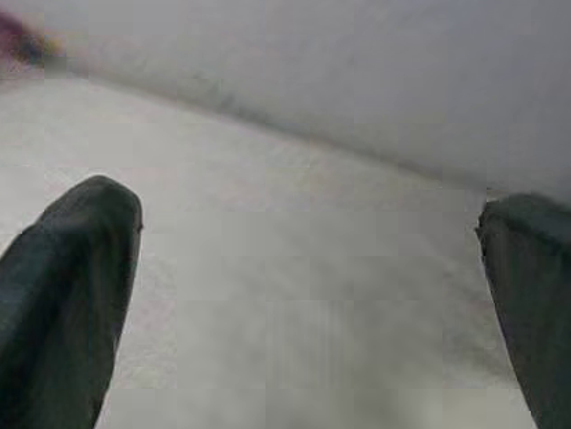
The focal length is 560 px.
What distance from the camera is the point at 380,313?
0.811 metres

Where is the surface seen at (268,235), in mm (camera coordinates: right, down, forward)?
(-27, 34, 908)

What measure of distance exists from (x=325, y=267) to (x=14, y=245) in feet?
2.672

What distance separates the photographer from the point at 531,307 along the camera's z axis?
8.6cm

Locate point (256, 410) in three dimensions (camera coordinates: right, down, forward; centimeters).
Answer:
(-3.0, 19.8, 58.3)

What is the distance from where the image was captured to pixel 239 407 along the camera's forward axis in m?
0.581

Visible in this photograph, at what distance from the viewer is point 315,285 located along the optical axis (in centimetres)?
82.7

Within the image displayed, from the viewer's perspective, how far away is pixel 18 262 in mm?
67

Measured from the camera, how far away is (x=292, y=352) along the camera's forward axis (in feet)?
2.241

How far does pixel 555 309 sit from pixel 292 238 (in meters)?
0.843

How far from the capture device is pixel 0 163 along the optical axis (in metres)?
0.903

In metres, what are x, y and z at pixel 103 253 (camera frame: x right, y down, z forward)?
(-0.025, 0.005, 0.077)

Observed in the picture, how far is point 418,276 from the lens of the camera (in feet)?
3.005

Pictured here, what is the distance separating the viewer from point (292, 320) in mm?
742
